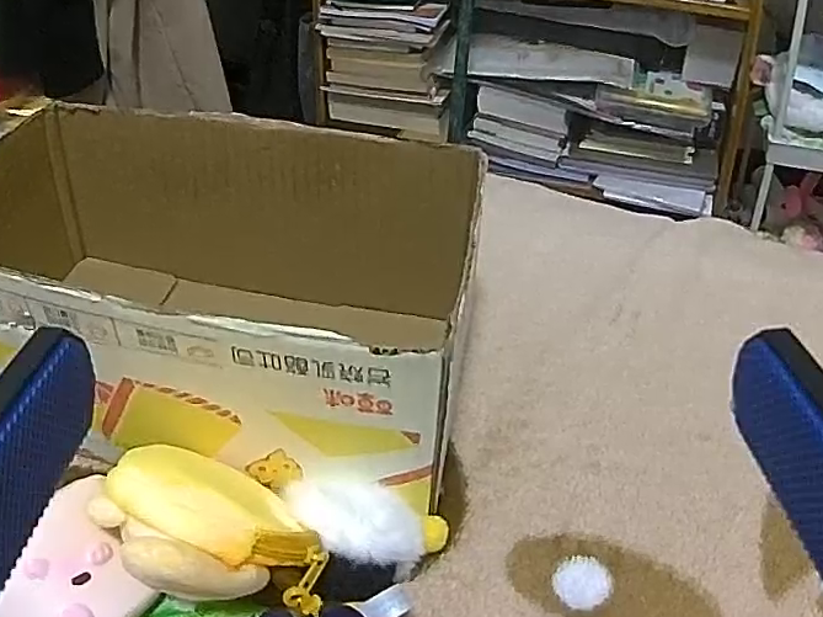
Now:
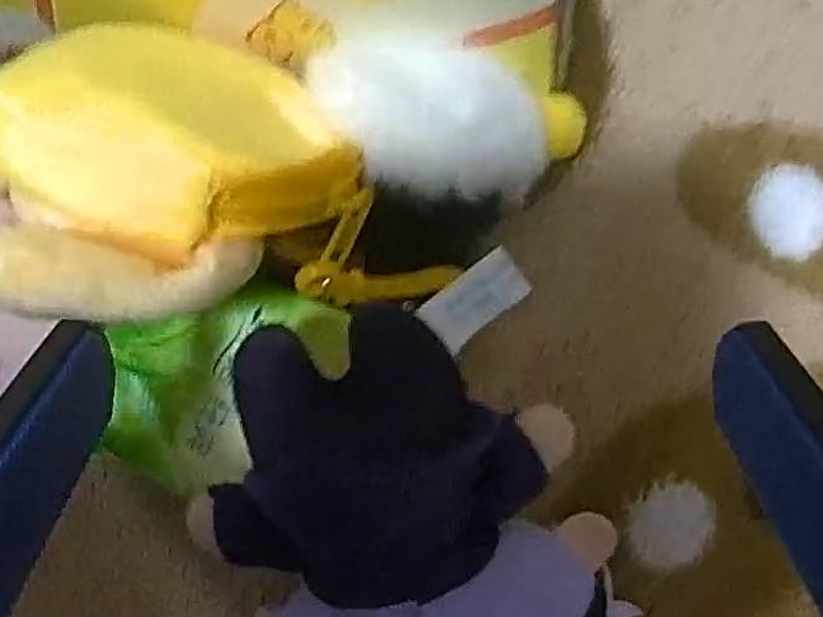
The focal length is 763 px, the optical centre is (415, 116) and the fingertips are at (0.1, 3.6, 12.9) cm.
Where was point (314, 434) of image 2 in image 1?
out of view
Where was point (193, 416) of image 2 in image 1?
out of view
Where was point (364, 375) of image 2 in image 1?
out of view
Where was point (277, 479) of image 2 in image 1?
out of view
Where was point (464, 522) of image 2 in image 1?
out of view
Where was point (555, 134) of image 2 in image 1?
[429, 538]
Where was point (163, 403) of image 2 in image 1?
out of view
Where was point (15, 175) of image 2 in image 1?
[141, 513]
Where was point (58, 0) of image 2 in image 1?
[123, 424]
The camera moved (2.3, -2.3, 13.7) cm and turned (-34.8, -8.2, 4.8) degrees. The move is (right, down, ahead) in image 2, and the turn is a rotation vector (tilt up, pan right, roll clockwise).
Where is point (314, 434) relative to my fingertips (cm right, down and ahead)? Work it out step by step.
Match in image 1: out of view, so can't triangulate
Depth ≈ 11.5 cm
Right of the camera ≈ -1.6 cm
Down from the camera ≈ 5.1 cm
From the fingertips = (right, down, depth) − fingertips = (-1.6, 5.1, 11.5) − (0.1, 3.6, 12.9) = (-1.7, 1.5, -1.4) cm
Between the fingers? maybe
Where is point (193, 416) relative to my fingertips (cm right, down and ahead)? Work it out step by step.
Match in image 1: out of view, so can't triangulate
Depth ≈ 14.7 cm
Right of the camera ≈ -4.7 cm
Down from the camera ≈ 6.3 cm
From the fingertips = (right, down, depth) − fingertips = (-4.7, 6.3, 14.7) − (0.1, 3.6, 12.9) = (-4.8, 2.7, 1.8) cm
Between the fingers? no
